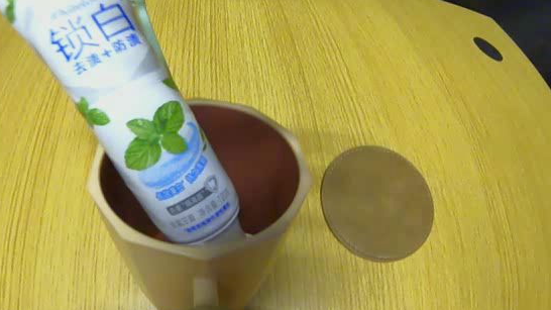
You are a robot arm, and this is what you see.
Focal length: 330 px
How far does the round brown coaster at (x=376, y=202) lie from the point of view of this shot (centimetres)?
It's roughly 23.8 cm from the lens.
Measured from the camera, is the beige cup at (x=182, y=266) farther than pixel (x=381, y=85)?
Nope.
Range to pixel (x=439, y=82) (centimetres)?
About 32.4 cm.
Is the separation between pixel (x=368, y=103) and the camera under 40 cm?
Yep.
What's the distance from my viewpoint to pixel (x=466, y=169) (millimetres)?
Its depth is about 272 mm.
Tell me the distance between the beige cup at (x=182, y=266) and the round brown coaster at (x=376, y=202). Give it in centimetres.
Around 18.0 cm, point to point.
